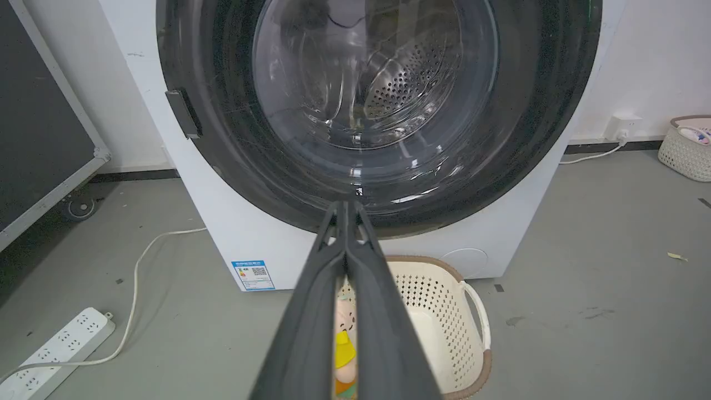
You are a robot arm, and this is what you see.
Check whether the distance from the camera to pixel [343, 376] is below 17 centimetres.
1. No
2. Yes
1
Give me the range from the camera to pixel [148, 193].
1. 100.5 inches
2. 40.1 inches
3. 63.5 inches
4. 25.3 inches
2
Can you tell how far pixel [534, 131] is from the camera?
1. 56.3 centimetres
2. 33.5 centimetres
2
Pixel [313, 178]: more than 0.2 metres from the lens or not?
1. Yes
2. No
1
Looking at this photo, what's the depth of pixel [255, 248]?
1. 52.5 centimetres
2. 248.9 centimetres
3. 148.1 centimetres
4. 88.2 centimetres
1
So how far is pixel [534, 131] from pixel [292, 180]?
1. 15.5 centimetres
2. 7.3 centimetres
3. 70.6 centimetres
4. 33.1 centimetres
4
